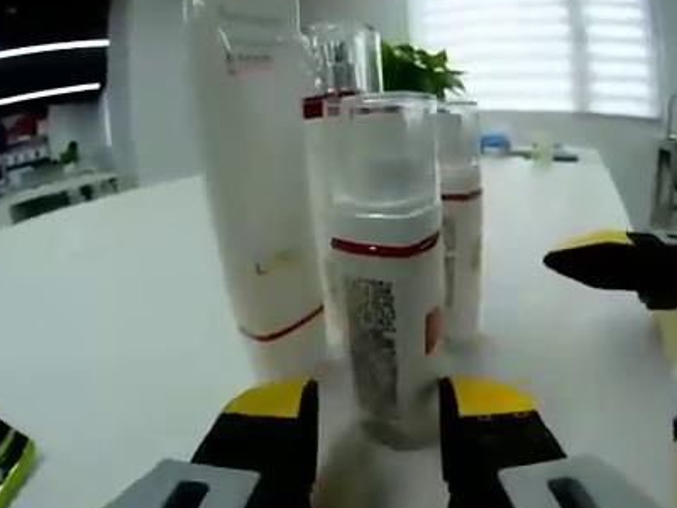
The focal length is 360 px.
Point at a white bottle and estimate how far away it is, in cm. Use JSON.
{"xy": [386, 210], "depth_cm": 9.1}
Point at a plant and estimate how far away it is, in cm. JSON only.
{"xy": [410, 68], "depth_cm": 90.0}
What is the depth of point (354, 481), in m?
0.10
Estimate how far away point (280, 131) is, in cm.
13.2
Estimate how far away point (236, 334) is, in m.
0.20
